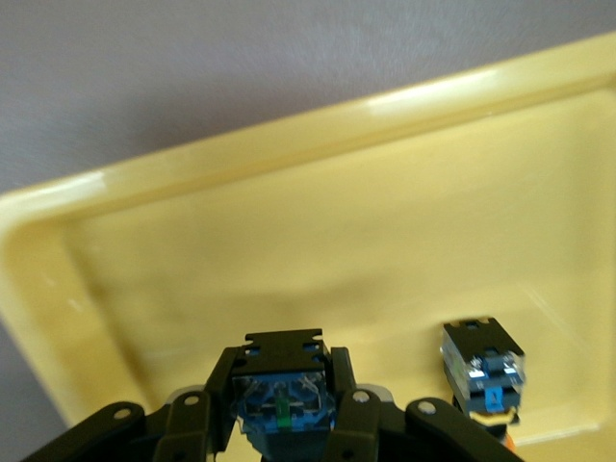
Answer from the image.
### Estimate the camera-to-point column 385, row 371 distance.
22.6 centimetres

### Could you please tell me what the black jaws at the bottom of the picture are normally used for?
Gripping and picking up objects

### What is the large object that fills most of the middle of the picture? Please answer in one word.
Tray

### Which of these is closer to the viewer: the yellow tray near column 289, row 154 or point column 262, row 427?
point column 262, row 427

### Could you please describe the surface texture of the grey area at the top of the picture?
It looks smooth and plain, with no clear pattern.

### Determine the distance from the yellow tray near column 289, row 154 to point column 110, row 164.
9.2 centimetres

